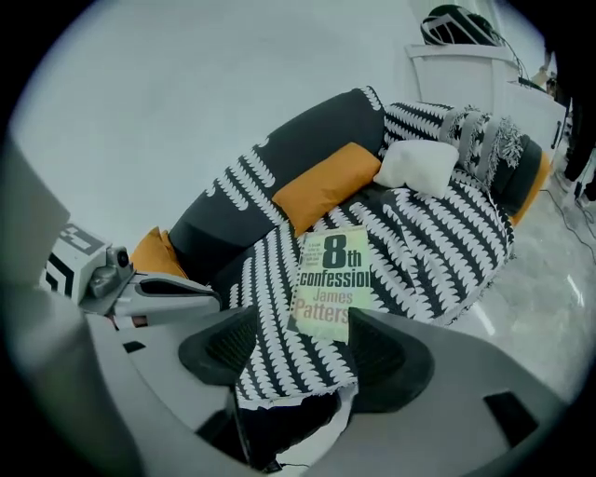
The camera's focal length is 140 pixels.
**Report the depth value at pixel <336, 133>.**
It's 17.6 inches away.

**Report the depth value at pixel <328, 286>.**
It's 11.7 inches away.

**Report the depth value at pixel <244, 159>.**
It's 17.9 inches away.

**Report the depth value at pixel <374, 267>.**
It's 11.8 inches away.

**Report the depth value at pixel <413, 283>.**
It's 9.1 inches away.

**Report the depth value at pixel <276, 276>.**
It's 17.4 inches away.

